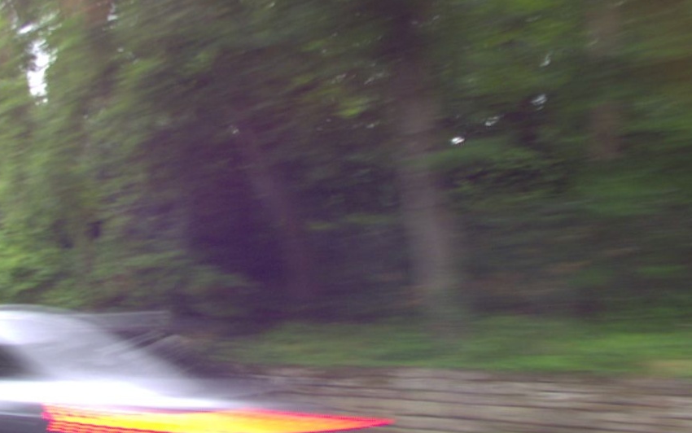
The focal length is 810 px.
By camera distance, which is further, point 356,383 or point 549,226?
point 549,226

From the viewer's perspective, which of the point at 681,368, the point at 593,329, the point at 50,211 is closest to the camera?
the point at 681,368

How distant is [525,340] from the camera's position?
12139 millimetres

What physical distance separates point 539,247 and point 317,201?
19.6ft

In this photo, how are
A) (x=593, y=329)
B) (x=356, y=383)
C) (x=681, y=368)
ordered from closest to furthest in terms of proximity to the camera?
(x=356, y=383) → (x=681, y=368) → (x=593, y=329)

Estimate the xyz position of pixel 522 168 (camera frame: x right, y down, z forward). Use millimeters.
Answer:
(4851, -1241, 24771)

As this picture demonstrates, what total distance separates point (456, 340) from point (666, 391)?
3.02 metres

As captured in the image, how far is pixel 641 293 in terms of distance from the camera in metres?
13.6

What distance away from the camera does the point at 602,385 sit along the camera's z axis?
436 inches

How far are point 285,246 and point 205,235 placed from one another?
1.97 m

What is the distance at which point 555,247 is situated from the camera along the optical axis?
16.2 meters

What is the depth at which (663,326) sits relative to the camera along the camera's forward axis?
40.4 ft

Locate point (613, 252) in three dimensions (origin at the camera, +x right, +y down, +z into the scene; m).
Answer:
(4.58, 0.67, 15.38)

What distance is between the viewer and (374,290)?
54.9ft

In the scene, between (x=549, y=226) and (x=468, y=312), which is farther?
(x=549, y=226)

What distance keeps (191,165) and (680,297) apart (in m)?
9.74

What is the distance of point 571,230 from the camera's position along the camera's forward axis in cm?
1679

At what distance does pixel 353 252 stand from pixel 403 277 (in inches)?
94.6

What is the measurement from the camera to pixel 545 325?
12851 millimetres

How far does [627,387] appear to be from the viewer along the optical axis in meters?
11.0

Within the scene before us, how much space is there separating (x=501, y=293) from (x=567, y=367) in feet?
12.3

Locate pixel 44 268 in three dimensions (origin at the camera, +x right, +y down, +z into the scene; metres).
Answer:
(-7.05, 1.11, 18.21)

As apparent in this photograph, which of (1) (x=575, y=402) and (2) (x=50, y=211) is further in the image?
(2) (x=50, y=211)
